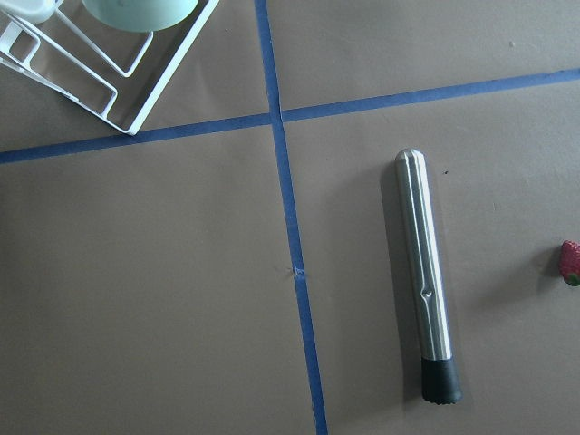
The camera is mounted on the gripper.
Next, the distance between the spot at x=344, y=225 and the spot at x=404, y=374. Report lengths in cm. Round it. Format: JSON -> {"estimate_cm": 14}
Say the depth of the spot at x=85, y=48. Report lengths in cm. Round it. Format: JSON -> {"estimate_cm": 35}
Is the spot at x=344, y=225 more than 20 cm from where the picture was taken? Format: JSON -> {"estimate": true}
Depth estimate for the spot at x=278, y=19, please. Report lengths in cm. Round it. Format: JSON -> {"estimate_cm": 35}
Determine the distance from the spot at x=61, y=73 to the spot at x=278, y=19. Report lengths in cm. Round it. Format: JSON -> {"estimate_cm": 19}
